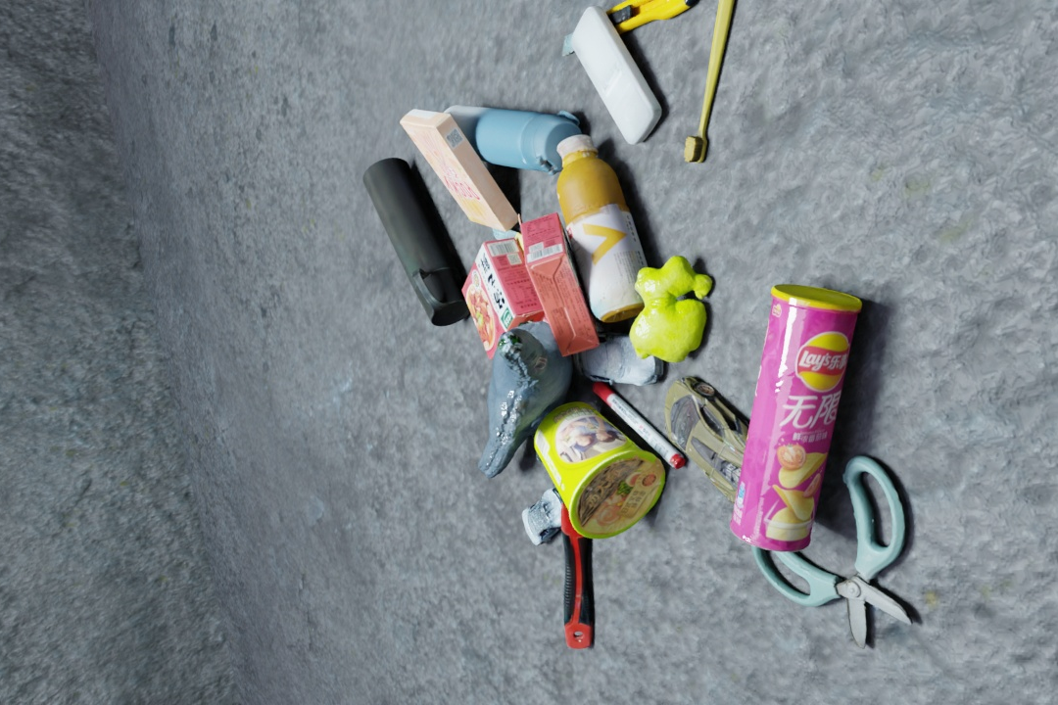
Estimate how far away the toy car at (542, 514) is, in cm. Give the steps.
Opposite edges: (545, 491), (545, 544)
Real size parallel to the image plane ≈ 6.5 cm
Apparent size = 544 - 491 = 53 px
Focal length ≈ 900 px
Distance from the camera = focal length × real size / apparent size = 900 × 6.5 / 53 = 110.4 cm
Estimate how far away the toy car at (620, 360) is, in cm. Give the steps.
Opposite edges: (574, 357), (664, 363)
Real size parallel to the image plane ≈ 9.5 cm
Apparent size = √((664 - 574)² + (363 - 357)²) = 90 px
Distance from the camera = focal length × real size / apparent size = 900 × 9.5 / 90 = 95.0 cm
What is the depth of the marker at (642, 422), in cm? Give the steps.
Opposite edges: (594, 382), (683, 466)
Real size parallel to the image plane ≈ 13.0 cm
Apparent size = √((683 - 594)² + (466 - 382)²) = 122 px
Distance from the camera = focal length × real size / apparent size = 900 × 13.0 / 122 = 95.9 cm
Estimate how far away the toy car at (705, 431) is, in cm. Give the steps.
Opposite edges: (678, 379), (732, 501)
Real size parallel to the image plane ≈ 12.6 cm
Apparent size = √((732 - 678)² + (501 - 379)²) = 133 px
Distance from the camera = focal length × real size / apparent size = 900 × 12.6 / 133 = 85.3 cm
